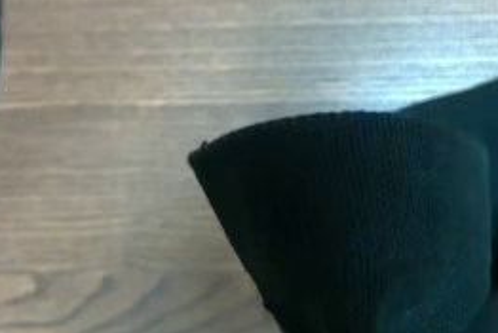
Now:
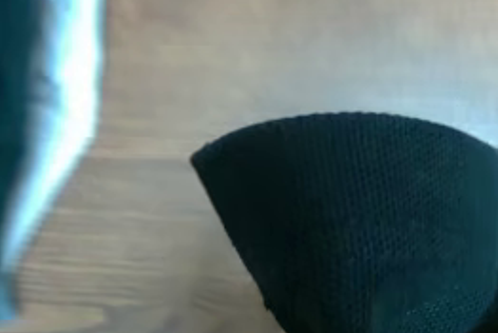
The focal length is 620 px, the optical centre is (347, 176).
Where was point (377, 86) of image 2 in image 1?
[317, 5]
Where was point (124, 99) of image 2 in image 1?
[32, 43]
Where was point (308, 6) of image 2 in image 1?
out of view
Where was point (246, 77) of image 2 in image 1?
[167, 6]
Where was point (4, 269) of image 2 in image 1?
out of view
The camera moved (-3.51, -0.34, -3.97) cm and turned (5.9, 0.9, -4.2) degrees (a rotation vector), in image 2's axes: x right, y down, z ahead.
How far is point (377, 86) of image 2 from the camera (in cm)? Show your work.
Same point in image 1: (317, 5)
Lens distortion: small
Corrected for the turn = (317, 5) rotated by (-5.9, -0.9, 4.2) degrees = (318, 70)
Shift in x = 318 - 377 = -59 px
Pixels from centre = 318 - 347 = -29 px
Depth = (focal length * move right - pixels from centre * move ahead) / shift = (620 * (-3.51) - (-29) * (-3.97)) / (-59) = (-2176.2 - 115.13) / (-59) = -2291.33 / (-59) = 38.8 cm
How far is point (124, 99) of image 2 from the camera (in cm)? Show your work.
Same point in image 1: (32, 43)
Lens distortion: small
Corrected for the turn = (32, 43) rotated by (-5.9, -0.9, 4.2) degrees = (34, 85)
Shift in x = 34 - 124 = -90 px
Pixels from centre = 34 - 347 = -313 px
Depth = (focal length * move right - pixels from centre * move ahead) / shift = (620 * (-3.51) - (-313) * (-3.97)) / (-90) = (-2176.2 - 1242.61) / (-90) = -3418.81 / (-90) = 38.0 cm
